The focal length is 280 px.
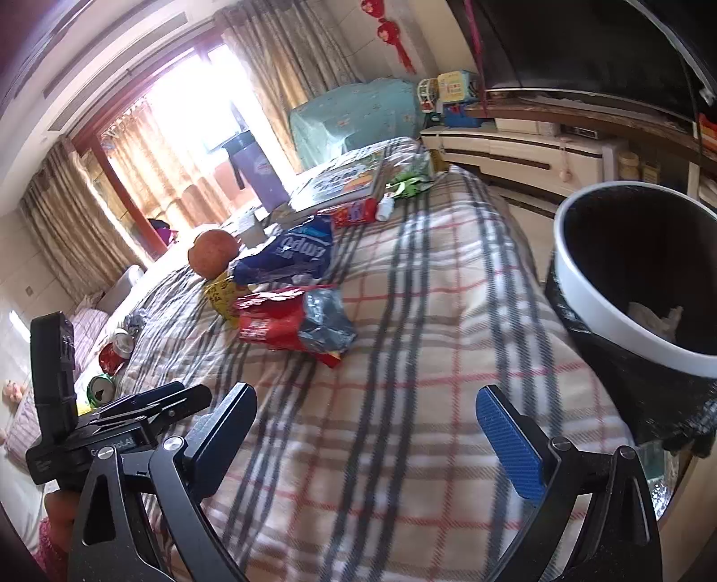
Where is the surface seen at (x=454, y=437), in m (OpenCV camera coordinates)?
(0.044, 0.063, 0.118)

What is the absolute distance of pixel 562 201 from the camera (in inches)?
34.28

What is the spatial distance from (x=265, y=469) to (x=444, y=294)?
168 millimetres

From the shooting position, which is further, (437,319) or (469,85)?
(469,85)

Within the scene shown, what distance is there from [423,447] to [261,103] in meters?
2.554

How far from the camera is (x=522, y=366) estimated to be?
0.407ft

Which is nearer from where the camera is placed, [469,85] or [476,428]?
[476,428]

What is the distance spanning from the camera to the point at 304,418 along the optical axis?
0.160 meters

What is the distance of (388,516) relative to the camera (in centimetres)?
10.3

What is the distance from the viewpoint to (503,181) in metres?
1.131

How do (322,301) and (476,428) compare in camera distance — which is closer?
(476,428)

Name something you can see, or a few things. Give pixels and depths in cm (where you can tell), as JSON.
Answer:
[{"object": "white-rimmed black bin", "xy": [628, 287]}, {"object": "red wrapper", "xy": [287, 325], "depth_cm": 14.9}]

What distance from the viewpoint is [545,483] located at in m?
0.051

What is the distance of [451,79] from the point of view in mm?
1051

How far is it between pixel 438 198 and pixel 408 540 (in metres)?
0.303

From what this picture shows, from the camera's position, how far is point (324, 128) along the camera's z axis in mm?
1527

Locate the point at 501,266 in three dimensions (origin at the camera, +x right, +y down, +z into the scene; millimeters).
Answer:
(93, -28, 170)

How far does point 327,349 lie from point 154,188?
399.4 centimetres
